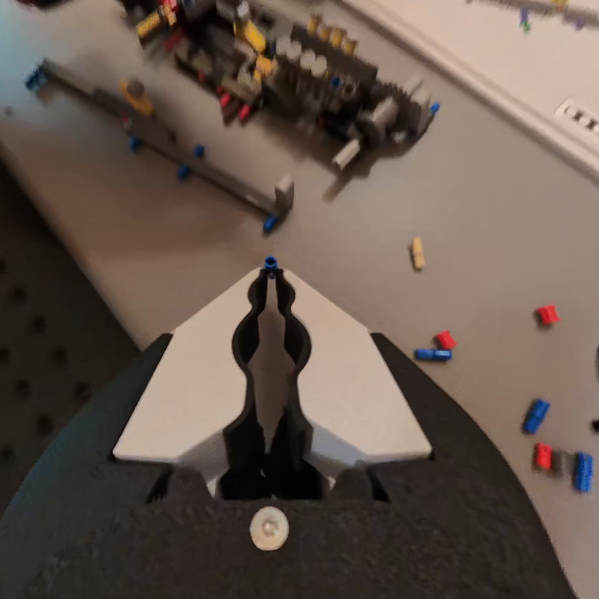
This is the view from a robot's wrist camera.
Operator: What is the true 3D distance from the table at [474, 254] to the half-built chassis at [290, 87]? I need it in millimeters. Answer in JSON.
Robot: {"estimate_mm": 138}
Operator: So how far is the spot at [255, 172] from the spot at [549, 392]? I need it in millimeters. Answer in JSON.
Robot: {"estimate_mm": 191}
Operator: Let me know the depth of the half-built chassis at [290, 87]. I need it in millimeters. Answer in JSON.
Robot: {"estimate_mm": 189}
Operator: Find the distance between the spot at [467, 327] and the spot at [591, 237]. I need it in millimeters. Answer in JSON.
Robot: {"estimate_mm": 79}
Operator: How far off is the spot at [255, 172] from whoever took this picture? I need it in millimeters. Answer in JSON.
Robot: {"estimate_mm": 193}
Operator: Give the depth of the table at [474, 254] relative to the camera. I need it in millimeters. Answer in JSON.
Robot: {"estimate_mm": 178}
